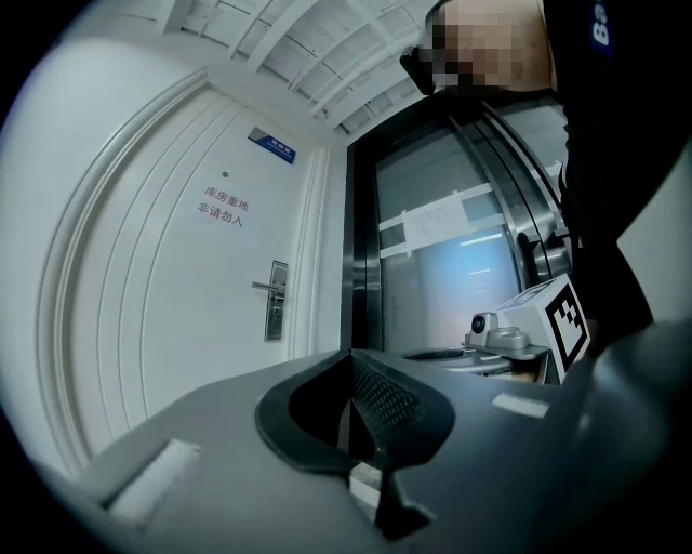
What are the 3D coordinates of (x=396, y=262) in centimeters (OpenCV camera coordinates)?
(26.2, -6.6, 86.0)

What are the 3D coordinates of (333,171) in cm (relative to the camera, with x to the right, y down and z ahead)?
(-10.2, -73.7, 104.9)

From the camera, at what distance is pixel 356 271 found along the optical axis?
0.902m

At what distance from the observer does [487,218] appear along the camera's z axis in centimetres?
57.6

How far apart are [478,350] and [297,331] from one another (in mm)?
634

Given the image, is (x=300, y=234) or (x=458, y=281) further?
(x=300, y=234)

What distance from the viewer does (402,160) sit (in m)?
0.992

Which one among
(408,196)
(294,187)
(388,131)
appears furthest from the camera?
(388,131)

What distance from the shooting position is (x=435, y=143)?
0.839m

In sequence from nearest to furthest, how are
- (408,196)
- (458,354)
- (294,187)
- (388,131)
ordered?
(458,354)
(294,187)
(408,196)
(388,131)

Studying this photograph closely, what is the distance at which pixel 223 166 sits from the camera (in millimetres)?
516

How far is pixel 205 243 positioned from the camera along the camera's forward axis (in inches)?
18.21

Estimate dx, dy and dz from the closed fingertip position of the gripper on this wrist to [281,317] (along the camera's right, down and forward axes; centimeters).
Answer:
(-27.9, 12.3, 51.8)

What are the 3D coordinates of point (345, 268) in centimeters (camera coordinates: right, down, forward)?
(-1.4, -3.2, 91.5)

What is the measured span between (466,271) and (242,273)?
2.982 feet

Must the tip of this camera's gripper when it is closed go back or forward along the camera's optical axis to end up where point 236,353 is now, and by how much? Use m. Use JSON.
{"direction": "forward", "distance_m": 0.370}

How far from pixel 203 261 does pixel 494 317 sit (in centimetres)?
72.1

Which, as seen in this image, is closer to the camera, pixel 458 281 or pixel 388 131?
pixel 458 281

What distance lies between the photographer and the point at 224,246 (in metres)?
0.512

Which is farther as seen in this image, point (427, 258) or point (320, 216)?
point (320, 216)

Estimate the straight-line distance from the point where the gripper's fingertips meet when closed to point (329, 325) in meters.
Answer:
0.703

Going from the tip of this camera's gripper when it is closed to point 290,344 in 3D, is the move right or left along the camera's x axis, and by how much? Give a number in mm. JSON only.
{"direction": "left", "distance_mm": 242}

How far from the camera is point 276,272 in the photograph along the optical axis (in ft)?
2.141

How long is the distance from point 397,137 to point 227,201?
1331 millimetres

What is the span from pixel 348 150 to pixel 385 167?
0.435 meters

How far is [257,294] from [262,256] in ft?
0.512

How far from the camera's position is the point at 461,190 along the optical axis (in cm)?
68.2
